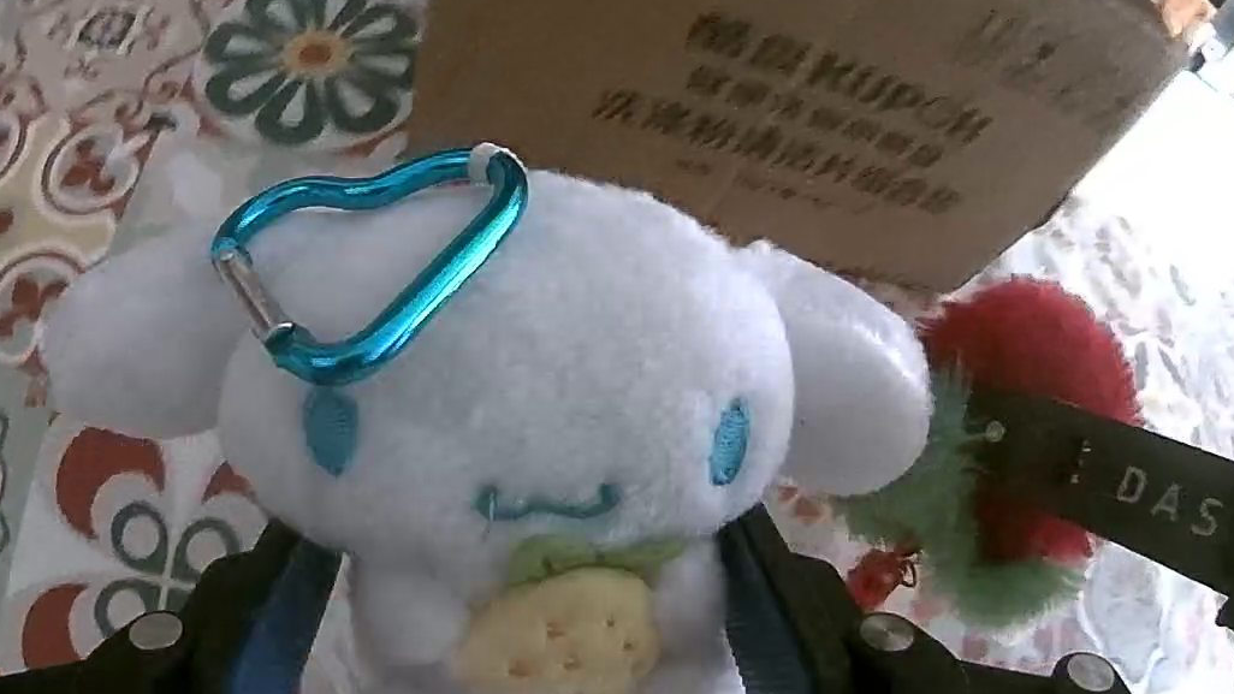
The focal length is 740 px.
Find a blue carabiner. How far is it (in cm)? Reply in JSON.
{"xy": [310, 360], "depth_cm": 8.2}
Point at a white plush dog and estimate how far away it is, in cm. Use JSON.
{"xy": [531, 485], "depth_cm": 8.6}
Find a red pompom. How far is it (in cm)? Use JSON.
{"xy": [1025, 333], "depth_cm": 14.5}
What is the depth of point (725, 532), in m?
0.100
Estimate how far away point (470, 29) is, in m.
0.190
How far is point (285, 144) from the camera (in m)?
0.250
